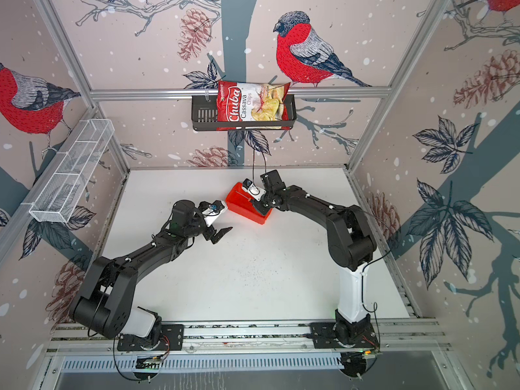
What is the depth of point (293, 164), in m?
1.285
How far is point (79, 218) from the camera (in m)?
0.901
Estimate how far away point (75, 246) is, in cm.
87.8
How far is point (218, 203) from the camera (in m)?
0.744
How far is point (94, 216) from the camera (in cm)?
100.2
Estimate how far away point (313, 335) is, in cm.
74.4
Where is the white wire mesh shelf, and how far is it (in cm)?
(80, 159), 83.7 cm
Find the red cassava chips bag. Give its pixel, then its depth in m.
(237, 101), 0.891 m
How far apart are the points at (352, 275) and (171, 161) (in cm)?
96.9
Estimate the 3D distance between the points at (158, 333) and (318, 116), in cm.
103.0
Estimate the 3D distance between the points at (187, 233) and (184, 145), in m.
0.572
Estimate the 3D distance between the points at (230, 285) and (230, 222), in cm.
26.7
